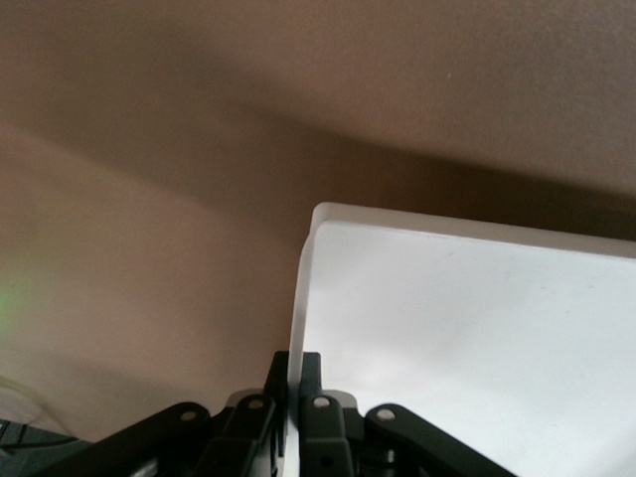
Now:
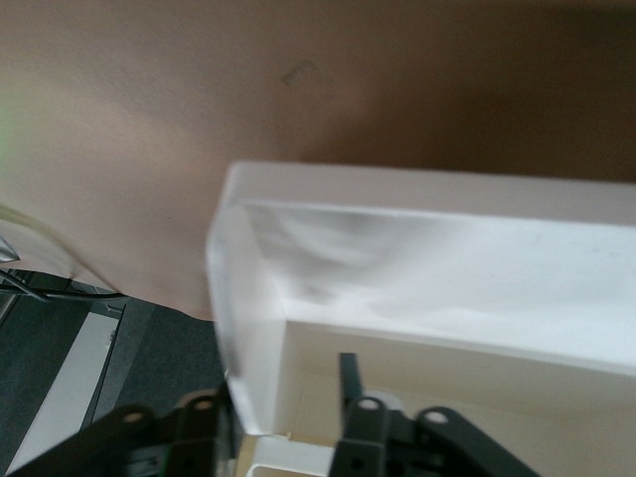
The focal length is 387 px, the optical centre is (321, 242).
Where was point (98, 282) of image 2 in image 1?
[59, 430]
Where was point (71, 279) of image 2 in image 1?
[26, 425]
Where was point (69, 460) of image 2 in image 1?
on the gripper
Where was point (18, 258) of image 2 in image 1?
out of view
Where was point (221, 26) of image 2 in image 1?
[254, 345]
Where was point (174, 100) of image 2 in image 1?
[209, 360]
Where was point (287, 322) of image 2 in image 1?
out of view
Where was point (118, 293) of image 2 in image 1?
[71, 437]
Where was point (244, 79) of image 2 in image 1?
[259, 361]
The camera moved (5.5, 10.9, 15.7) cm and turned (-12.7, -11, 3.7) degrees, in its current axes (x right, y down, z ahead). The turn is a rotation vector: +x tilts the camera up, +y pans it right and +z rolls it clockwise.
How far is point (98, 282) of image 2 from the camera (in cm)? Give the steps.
Same point in image 1: (59, 430)
Lens distortion: small
Corrected for the turn = (59, 430) rotated by (12.7, 11, -3.7) degrees = (178, 332)
Disparity in x = 178 - 98 = 80 px
Pixels from centre = 178 - 321 = -143 px
Depth = (focal length * move right - pixels from centre * move ahead) / disparity = (387 * 5.5 - (-143) * 15.7) / 80 = (2128.5 - (-2245.1)) / 80 = 4373.6 / 80 = 54.7 cm
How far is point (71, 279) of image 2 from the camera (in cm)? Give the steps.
Same point in image 1: (26, 425)
Lens distortion: small
Corrected for the turn = (26, 425) rotated by (12.7, 11, -3.7) degrees = (153, 328)
Disparity in x = 153 - 71 = 82 px
Pixels from centre = 153 - 321 = -168 px
Depth = (focal length * move right - pixels from centre * move ahead) / disparity = (387 * 5.5 - (-168) * 15.7) / 82 = (2128.5 - (-2637.6)) / 82 = 4766.1 / 82 = 58.1 cm
